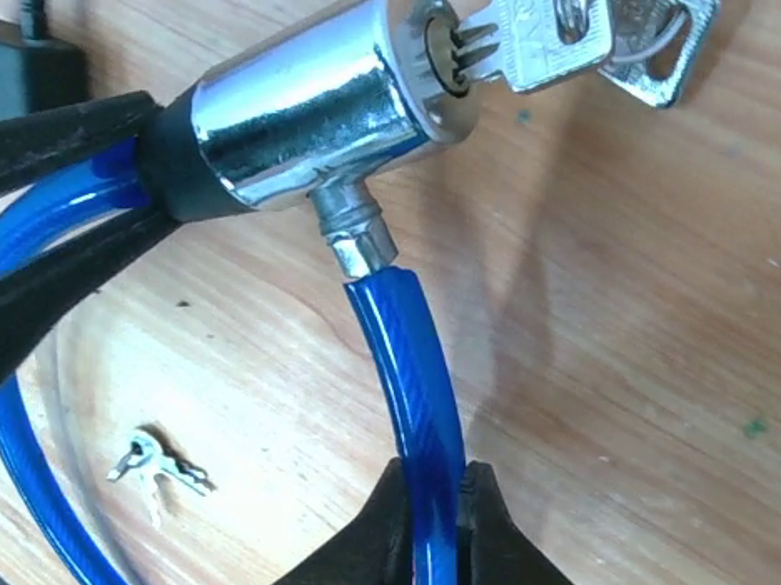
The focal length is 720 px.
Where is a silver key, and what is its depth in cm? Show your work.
Pixel: (509, 40)
Edge pixels: (454, 41), (613, 41)
Size in the image = 613 - 454 = 159 px
Real size ≈ 2.3 cm
Distance from the camera = focal length · real size / size in the image = 720 · 2.3 / 159 = 10.4 cm
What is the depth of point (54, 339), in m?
0.234
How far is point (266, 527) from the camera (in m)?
0.215
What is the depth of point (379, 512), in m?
0.112
